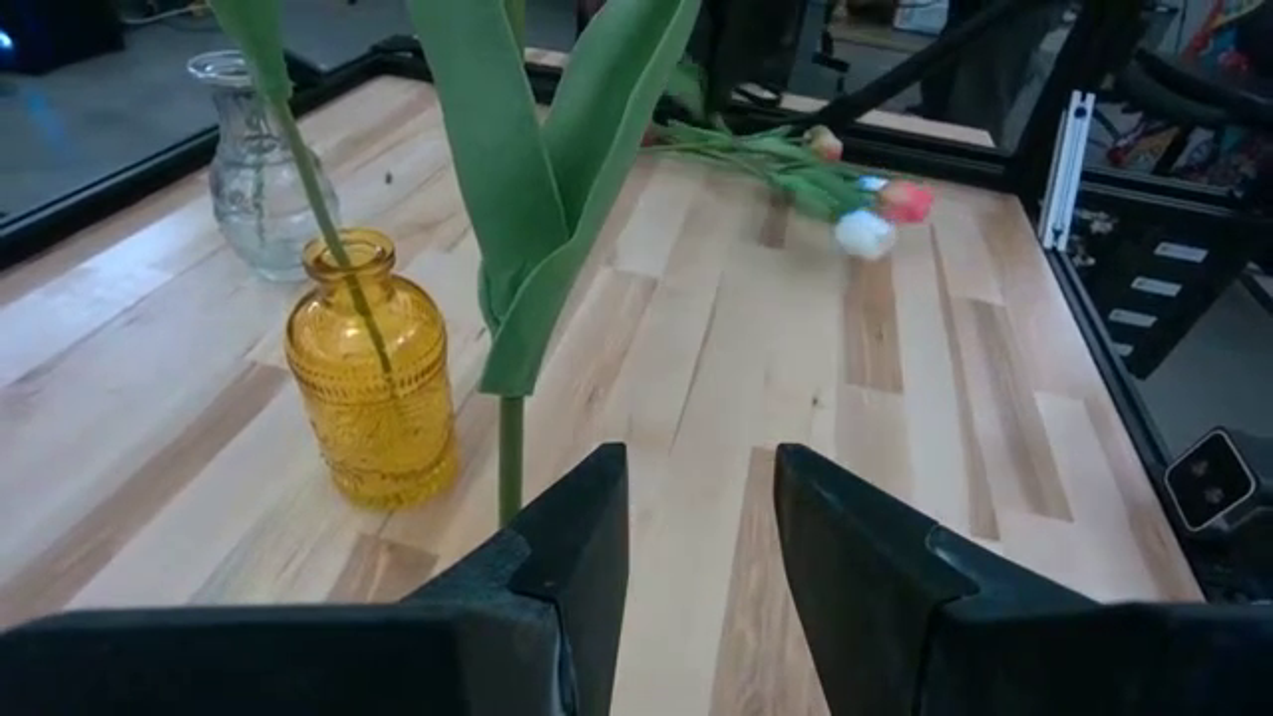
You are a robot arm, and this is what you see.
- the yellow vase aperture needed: 0.06 meters
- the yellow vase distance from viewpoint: 0.27 meters
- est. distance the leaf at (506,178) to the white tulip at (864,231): 0.45 meters
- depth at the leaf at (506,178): 0.10 meters
